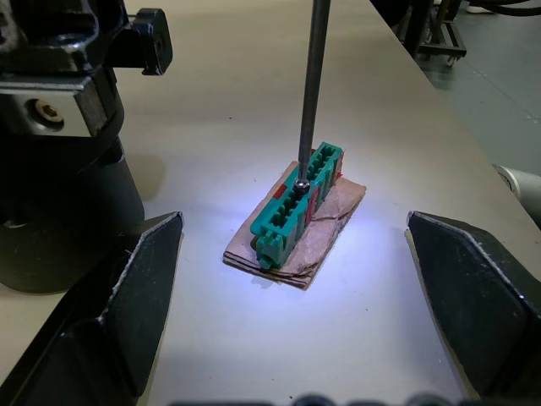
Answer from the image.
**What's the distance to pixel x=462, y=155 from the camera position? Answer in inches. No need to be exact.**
The depth is 6 in.

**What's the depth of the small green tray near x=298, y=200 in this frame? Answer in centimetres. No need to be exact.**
Approximately 10 cm.

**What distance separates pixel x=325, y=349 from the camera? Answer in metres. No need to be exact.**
About 0.08 m.

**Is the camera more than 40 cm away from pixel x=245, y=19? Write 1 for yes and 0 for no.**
0

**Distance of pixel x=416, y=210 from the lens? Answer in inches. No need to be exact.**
Roughly 5 in from the viewpoint.

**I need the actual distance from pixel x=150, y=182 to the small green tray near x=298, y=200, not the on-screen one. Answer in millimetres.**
Somewhere around 59 mm.

